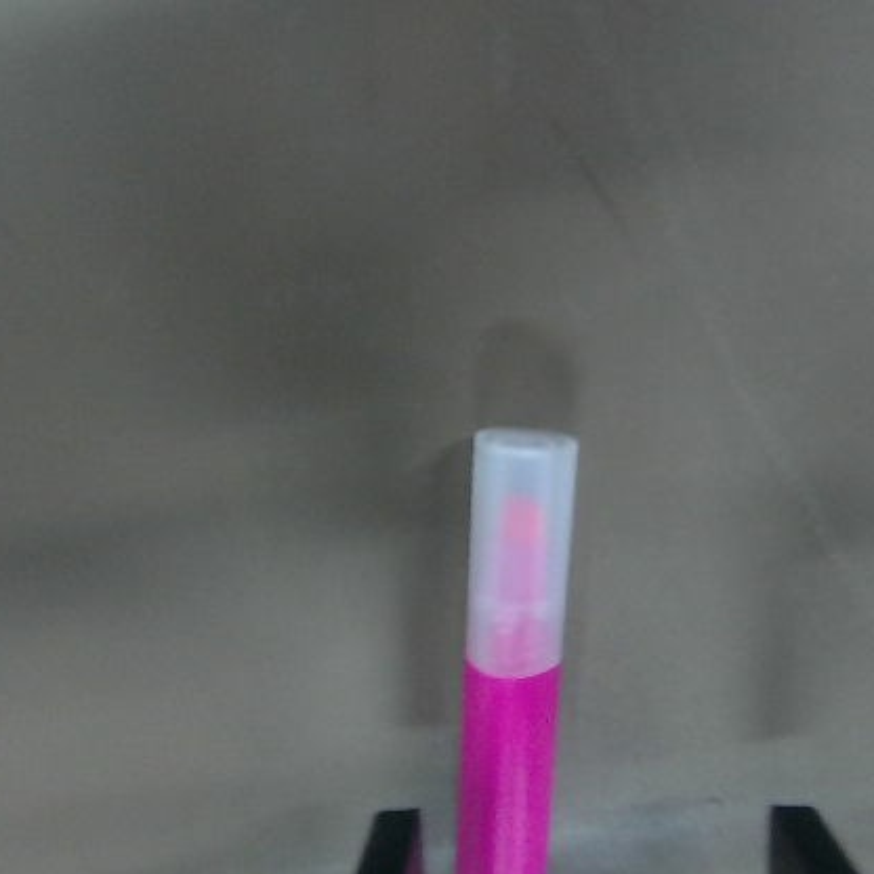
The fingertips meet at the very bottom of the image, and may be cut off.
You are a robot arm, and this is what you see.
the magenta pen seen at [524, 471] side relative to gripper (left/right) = left
